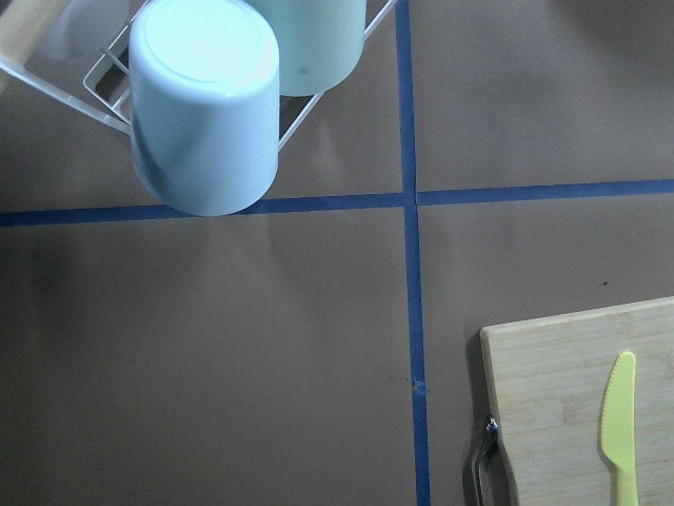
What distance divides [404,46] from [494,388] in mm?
246

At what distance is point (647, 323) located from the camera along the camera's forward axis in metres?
0.337

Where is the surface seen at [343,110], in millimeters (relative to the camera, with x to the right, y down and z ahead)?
(4, -102, 344)

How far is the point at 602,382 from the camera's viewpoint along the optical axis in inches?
13.27

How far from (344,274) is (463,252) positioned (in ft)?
0.281

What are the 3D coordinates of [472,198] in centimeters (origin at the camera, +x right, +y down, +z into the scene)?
(9.5, -4.0, 34.7)

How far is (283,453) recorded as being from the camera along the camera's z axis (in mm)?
351

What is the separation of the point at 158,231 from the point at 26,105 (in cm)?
12.7

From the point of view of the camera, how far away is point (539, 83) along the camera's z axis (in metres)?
0.344

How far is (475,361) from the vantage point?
0.350m

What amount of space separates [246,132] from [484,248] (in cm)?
20.5

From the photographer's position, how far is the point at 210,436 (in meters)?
0.350

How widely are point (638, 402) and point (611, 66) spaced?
23.5 cm

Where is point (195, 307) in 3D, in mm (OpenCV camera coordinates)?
(-101, 36, 347)

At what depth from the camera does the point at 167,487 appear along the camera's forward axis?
35.1 cm

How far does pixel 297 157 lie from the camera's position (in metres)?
0.345

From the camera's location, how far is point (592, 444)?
33.8cm

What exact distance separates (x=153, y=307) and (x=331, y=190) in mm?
151
